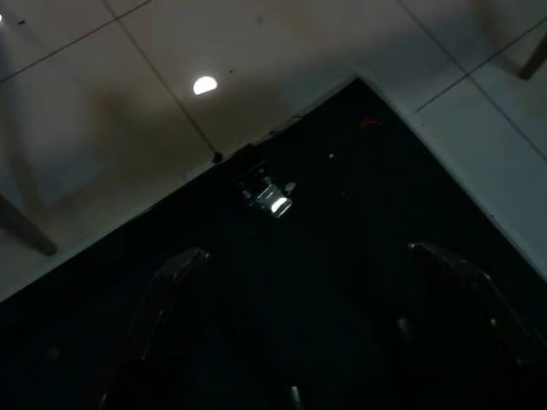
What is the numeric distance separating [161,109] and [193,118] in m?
0.08

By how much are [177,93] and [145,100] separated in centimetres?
7.7

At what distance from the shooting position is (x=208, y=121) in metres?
0.84

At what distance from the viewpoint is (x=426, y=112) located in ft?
2.85

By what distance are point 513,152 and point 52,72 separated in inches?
44.72

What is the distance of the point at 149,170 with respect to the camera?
0.81m

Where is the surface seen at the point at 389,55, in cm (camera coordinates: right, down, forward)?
(28.3, -38.5, 90.8)

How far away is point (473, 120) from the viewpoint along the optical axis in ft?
2.86

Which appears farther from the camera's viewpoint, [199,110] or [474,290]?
[199,110]

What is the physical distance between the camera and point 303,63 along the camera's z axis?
89.6 cm

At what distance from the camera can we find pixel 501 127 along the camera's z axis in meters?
0.87

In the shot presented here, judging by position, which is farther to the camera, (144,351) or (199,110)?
(199,110)

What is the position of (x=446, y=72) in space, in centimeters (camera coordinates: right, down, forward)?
(42.7, -34.0, 89.9)

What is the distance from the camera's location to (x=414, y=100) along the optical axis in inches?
34.37

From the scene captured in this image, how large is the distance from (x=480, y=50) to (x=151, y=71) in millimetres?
848

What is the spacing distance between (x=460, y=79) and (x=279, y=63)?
46.4 cm

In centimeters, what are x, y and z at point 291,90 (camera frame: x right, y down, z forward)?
(3.1, -28.6, 87.8)

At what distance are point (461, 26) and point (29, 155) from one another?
1134 mm

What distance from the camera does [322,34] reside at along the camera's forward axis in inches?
36.15

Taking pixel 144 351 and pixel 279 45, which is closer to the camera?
pixel 144 351

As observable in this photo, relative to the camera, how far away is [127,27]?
875mm
